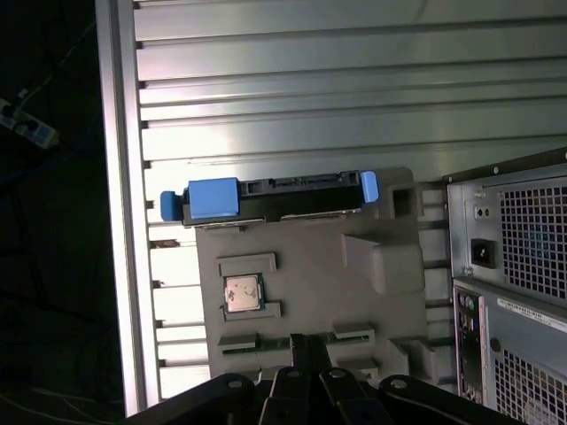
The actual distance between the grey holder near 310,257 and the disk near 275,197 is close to 15.9 centimetres.
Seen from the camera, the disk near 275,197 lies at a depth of 19.3 centimetres.
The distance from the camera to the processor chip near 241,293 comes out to 33.2 centimetres.
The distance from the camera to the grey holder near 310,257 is 34.2 centimetres.
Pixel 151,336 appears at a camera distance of 34.7 centimetres.
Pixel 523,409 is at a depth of 25.1 centimetres.
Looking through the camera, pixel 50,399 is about 115.4 centimetres away.
